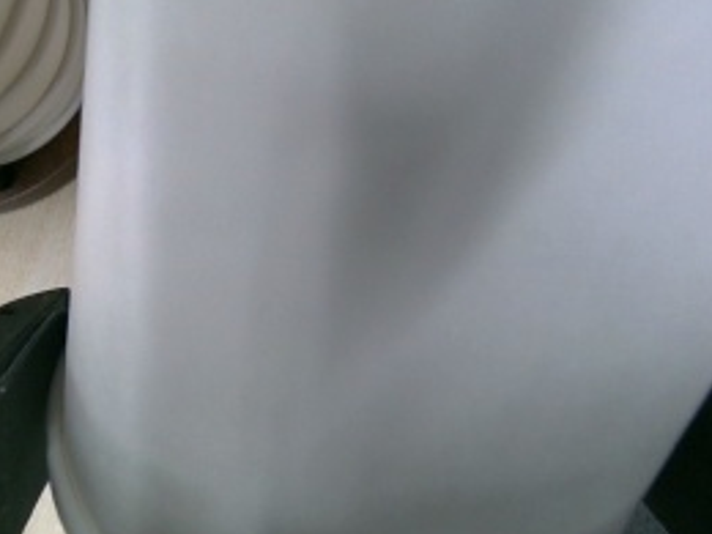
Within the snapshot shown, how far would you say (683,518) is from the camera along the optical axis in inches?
2.96

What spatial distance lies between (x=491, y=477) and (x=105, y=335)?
0.04m

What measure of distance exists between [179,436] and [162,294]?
15 millimetres

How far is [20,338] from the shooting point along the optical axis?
0.07 m

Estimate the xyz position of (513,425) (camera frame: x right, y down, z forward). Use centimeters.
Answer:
(1.5, 1.5, 6.0)

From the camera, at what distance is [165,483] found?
0.200 ft

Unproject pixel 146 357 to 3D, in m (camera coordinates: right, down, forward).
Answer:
(-0.021, 0.009, 0.058)

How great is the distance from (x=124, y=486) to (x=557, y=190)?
54 mm

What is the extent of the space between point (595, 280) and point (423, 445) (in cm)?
2.2

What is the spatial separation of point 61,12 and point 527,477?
141 mm

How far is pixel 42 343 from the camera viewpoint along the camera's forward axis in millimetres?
72

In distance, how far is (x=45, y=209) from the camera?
0.17 metres

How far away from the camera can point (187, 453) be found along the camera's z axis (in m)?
0.06

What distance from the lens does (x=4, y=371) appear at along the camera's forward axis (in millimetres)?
64

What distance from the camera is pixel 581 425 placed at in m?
0.06

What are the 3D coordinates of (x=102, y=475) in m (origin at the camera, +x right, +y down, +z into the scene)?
(-0.029, 0.024, 0.065)

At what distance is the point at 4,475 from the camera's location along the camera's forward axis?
0.06 m
